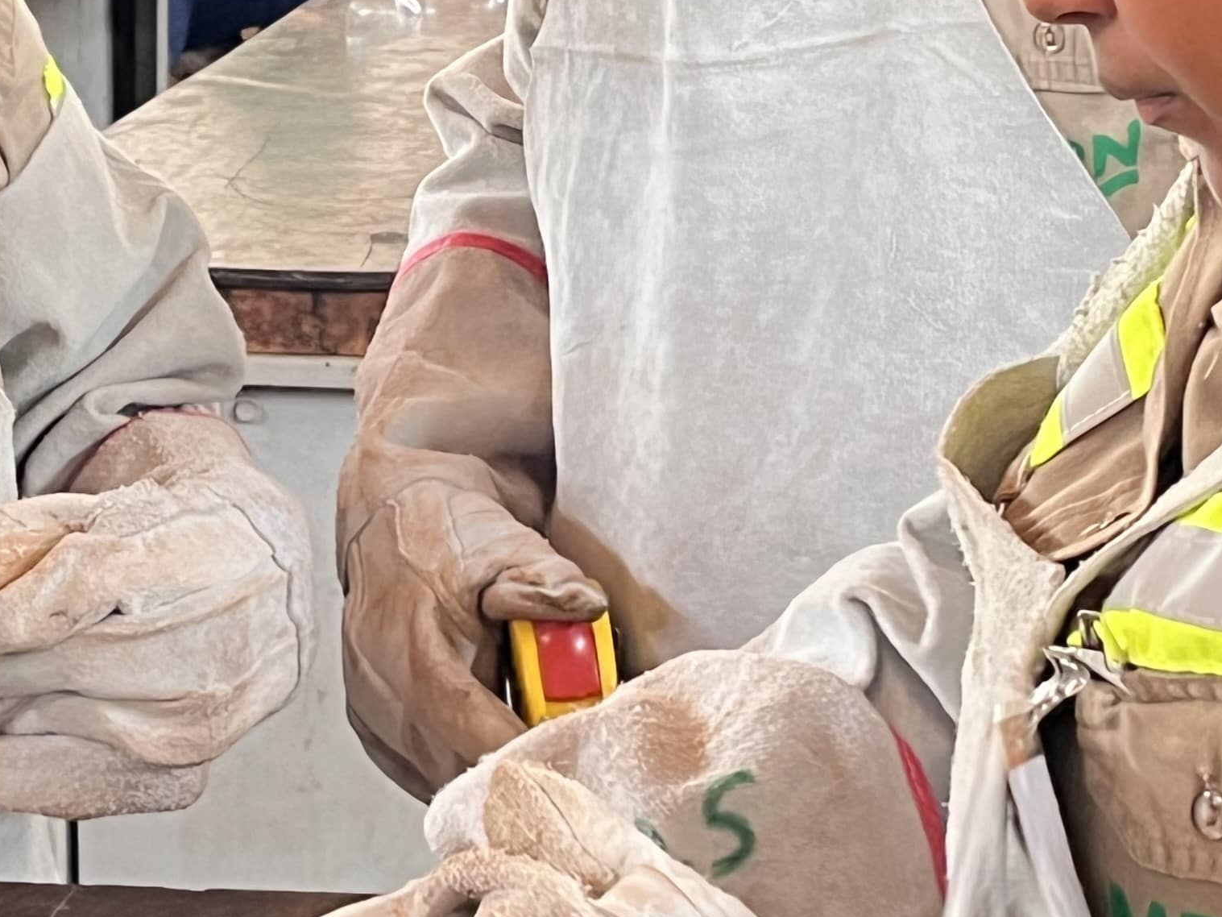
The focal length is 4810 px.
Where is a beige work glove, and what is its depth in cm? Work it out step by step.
Pixel: (446, 516)
Edge pixels: (427, 789), (472, 256)
Apparent span = √((472 - 427)² + (789 - 256)²) = 535 px
Physical span ≈ 20.6 cm
Depth = focal length · physical span / apparent span = 4810 · 20.6 / 535 = 185.2 cm
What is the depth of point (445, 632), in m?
1.806
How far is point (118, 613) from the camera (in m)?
1.704
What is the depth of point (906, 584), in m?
1.442
